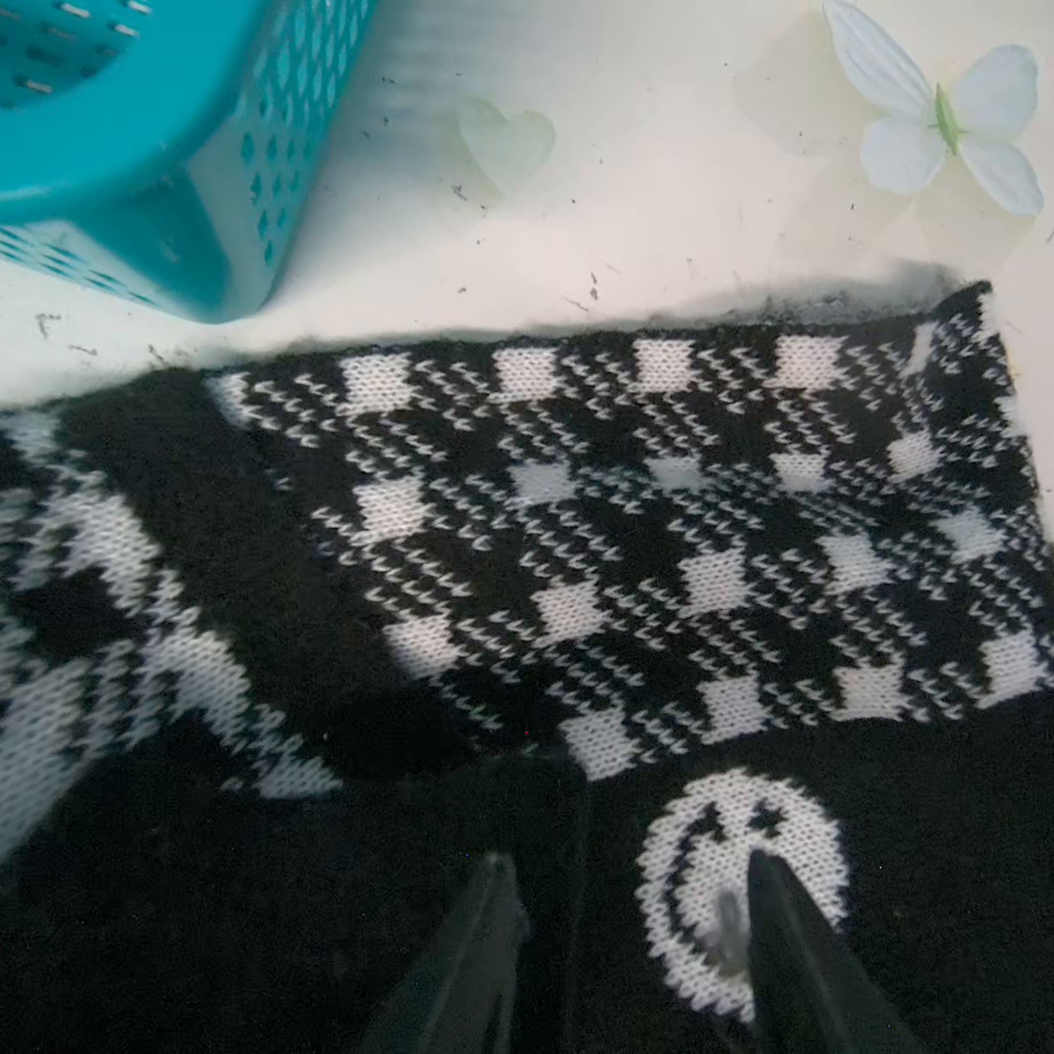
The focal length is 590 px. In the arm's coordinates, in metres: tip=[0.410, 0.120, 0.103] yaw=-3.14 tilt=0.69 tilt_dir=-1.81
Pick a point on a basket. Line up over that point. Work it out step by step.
Basket: at (129, 182)
Spot straight below the gripper: (556, 782)
Error right in the image ≈ -0.075 m
Error up in the image ≈ 0.093 m
Image right, in the arm's axes = (cos(yaw), sin(yaw)) = (cos(-3.14), sin(-3.14)) = (-1.000, -0.002)
Image up, in the arm's axes = (-sin(yaw), cos(yaw)) = (0.002, -1.000)
Move = error right × image right + error up × image up = -0.075 × (-1.000, -0.002) + 0.093 × (0.002, -1.000) = (0.075, -0.093) m
Target = tip + move = (0.410, 0.120) + (0.075, -0.093) = (0.485, 0.027) m
Length of the move = √(0.075² + (-0.093)²) = 0.119 m
Lined up before the move (within 0.02 m)? 0.119 ≥ 0.02, so no
